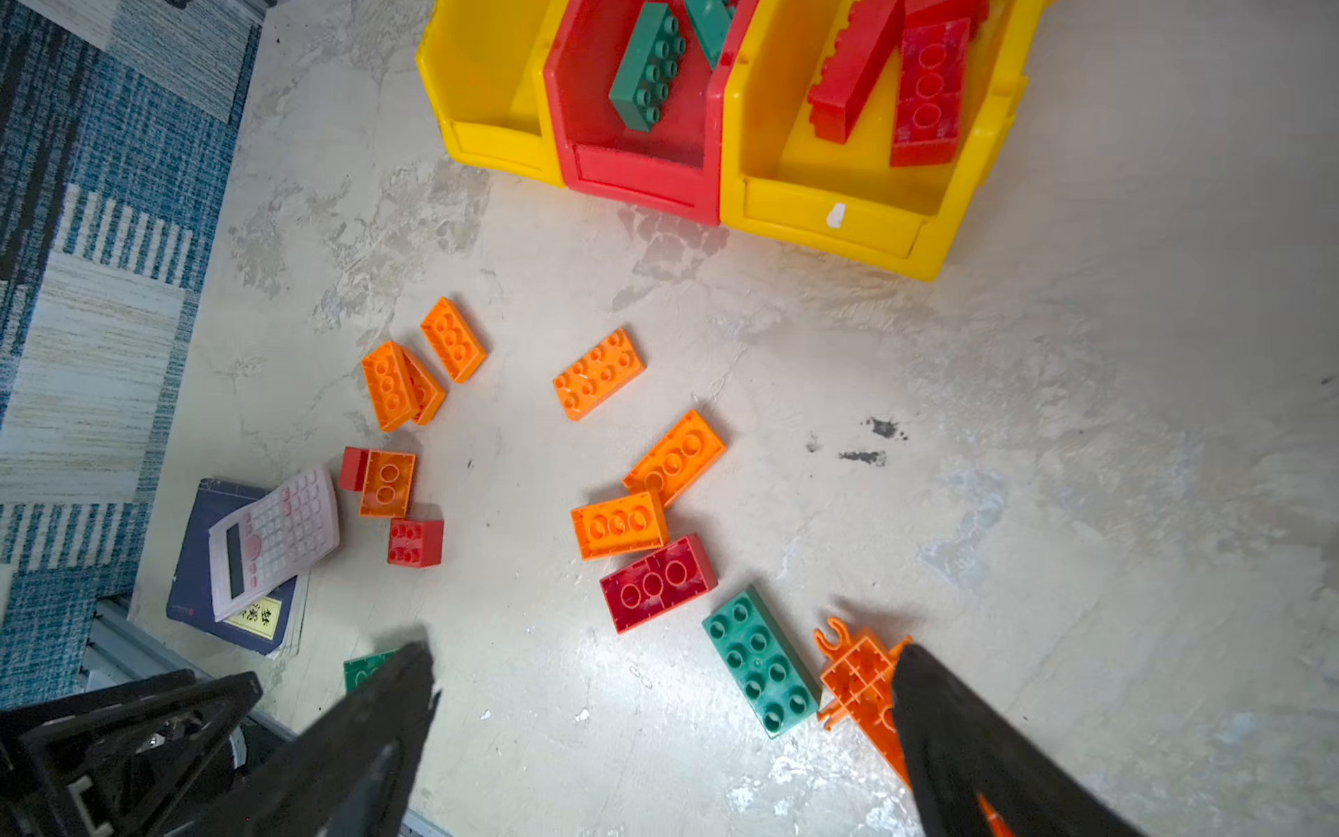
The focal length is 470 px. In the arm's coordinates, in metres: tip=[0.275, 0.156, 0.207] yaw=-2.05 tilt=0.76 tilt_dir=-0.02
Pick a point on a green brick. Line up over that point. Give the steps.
Green brick: pixel (764, 664)
Where the gripper would land: (790, 572)
Gap right in the image: about -0.014 m
Gap up in the image: about -0.042 m
Image right, in the arm's axes = (cos(yaw), sin(yaw)) = (cos(-2.05), sin(-2.05)) = (-0.461, -0.887)
Image up, in the arm's axes = (-sin(yaw), cos(yaw)) = (0.887, -0.461)
Move = gap right * image right + gap up * image up = -0.014 * (-0.461, -0.887) + (-0.042) * (0.887, -0.461) = (-0.031, 0.032) m
Goal = tip + move = (0.275, 0.156) + (-0.031, 0.032) = (0.244, 0.188) m
Length of the move = sqrt((-0.031)^2 + 0.032^2) = 0.045 m
Already lined up (within 0.02 m)? 0.045 >= 0.02, so no
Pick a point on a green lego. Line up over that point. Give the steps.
Green lego: pixel (653, 54)
Where the gripper would land: (790, 572)
Gap right in the image: about -0.064 m
Gap up in the image: about 0.309 m
Image right, in the arm's axes = (cos(yaw), sin(yaw)) = (cos(-2.05), sin(-2.05)) = (-0.461, -0.887)
Image up, in the arm's axes = (-sin(yaw), cos(yaw)) = (0.887, -0.461)
Move = gap right * image right + gap up * image up = -0.064 * (-0.461, -0.887) + 0.309 * (0.887, -0.461) = (0.304, -0.086) m
Goal = tip + move = (0.275, 0.156) + (0.304, -0.086) = (0.579, 0.070) m
Length of the move = sqrt(0.304^2 + (-0.086)^2) = 0.316 m
Already lined up (within 0.02 m)? 0.316 >= 0.02, so no
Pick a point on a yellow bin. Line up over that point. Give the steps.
Yellow bin: pixel (806, 190)
Where the gripper would land: (790, 572)
Gap right in the image: about 0.027 m
Gap up in the image: about 0.185 m
Image right, in the arm's axes = (cos(yaw), sin(yaw)) = (cos(-2.05), sin(-2.05)) = (-0.461, -0.887)
Image up, in the arm's axes = (-sin(yaw), cos(yaw)) = (0.887, -0.461)
Move = gap right * image right + gap up * image up = 0.027 * (-0.461, -0.887) + 0.185 * (0.887, -0.461) = (0.152, -0.109) m
Goal = tip + move = (0.275, 0.156) + (0.152, -0.109) = (0.427, 0.047) m
Length of the move = sqrt(0.152^2 + (-0.109)^2) = 0.187 m
Already lined up (within 0.02 m)? 0.187 >= 0.02, so no
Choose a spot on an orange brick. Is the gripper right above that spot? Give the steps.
Orange brick: pixel (611, 364)
Where the gripper would land: (790, 572)
Gap right in the image: about -0.109 m
Gap up in the image: about 0.125 m
Image right, in the arm's axes = (cos(yaw), sin(yaw)) = (cos(-2.05), sin(-2.05)) = (-0.461, -0.887)
Image up, in the arm's axes = (-sin(yaw), cos(yaw)) = (0.887, -0.461)
Move = gap right * image right + gap up * image up = -0.109 * (-0.461, -0.887) + 0.125 * (0.887, -0.461) = (0.161, 0.039) m
Goal = tip + move = (0.275, 0.156) + (0.161, 0.039) = (0.436, 0.195) m
Length of the move = sqrt(0.161^2 + 0.039^2) = 0.166 m
Lined up (within 0.02 m)? 0.166 >= 0.02, so no
